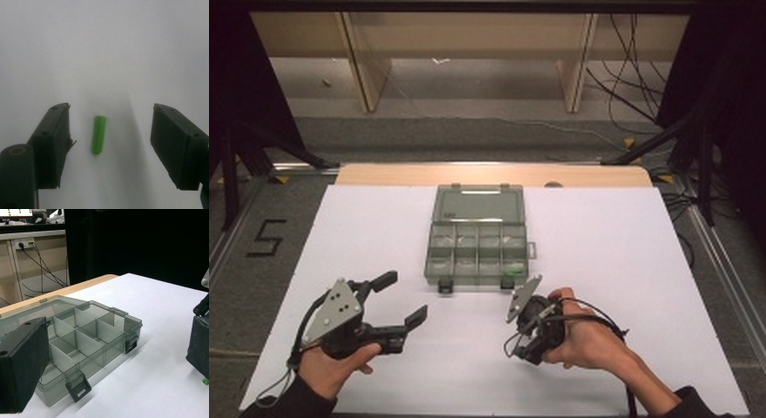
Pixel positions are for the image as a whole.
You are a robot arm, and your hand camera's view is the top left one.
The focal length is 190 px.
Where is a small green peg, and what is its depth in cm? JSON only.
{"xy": [98, 134], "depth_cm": 12.8}
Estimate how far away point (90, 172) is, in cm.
12.9
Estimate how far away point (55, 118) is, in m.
0.084
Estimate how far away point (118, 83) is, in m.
0.134
